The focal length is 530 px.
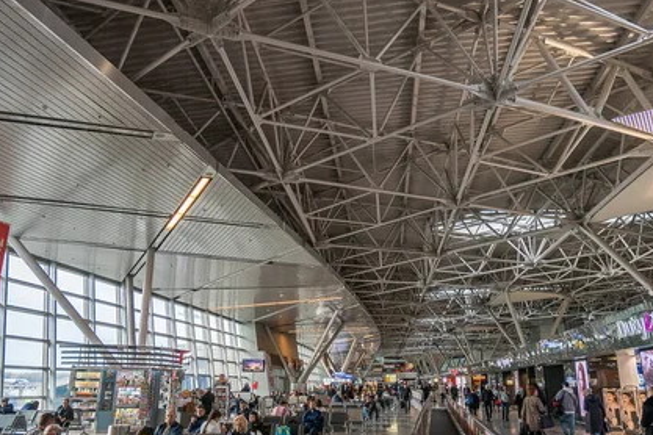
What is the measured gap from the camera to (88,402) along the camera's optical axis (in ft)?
66.2

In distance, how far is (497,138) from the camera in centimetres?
1787

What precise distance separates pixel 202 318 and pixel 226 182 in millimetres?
25148

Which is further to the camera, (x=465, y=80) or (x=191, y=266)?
(x=191, y=266)

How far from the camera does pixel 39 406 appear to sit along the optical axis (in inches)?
801

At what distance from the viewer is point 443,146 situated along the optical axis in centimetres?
1767

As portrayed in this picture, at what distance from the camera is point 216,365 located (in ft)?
120

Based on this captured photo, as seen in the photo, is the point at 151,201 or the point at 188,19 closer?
the point at 188,19

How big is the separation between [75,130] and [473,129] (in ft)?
33.6

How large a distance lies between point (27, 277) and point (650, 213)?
100 ft

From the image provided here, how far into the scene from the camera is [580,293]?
44913 millimetres

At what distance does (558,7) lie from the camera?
1145 cm

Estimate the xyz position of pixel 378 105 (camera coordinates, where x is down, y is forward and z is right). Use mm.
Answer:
(-3119, 14772, 1450)

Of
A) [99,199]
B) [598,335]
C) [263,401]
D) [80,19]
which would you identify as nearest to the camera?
[80,19]

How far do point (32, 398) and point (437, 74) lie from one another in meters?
18.8

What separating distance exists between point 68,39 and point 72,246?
547 inches

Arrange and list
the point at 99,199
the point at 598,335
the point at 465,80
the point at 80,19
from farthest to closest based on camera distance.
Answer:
the point at 598,335 > the point at 99,199 > the point at 465,80 > the point at 80,19

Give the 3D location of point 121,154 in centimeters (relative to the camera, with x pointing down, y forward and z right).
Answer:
(-142, 1204, -463)

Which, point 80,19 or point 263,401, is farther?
point 263,401

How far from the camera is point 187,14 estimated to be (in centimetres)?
857

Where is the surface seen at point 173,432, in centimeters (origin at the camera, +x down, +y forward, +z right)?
(443, 1079, -315)

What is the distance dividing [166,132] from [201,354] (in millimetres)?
26774

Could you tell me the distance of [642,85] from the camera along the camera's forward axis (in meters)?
15.0
